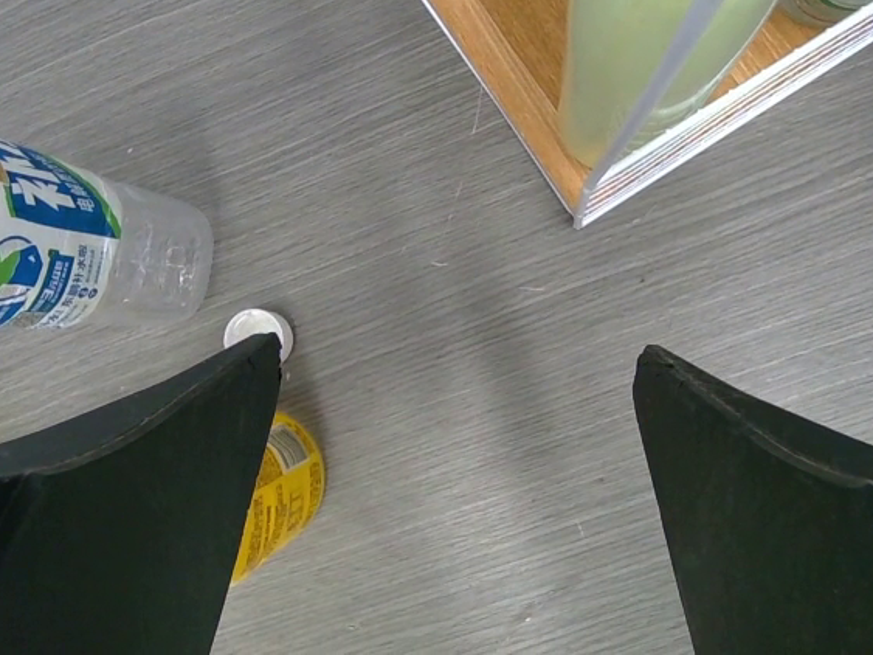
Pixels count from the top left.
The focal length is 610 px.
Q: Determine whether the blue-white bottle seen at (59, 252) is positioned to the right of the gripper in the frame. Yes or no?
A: No
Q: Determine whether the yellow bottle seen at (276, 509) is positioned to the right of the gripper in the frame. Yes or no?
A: No
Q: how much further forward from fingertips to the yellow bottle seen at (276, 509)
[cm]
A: 0.5 centimeters
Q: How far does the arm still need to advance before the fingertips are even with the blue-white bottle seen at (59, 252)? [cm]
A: 6.1 centimeters
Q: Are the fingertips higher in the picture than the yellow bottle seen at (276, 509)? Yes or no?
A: Yes
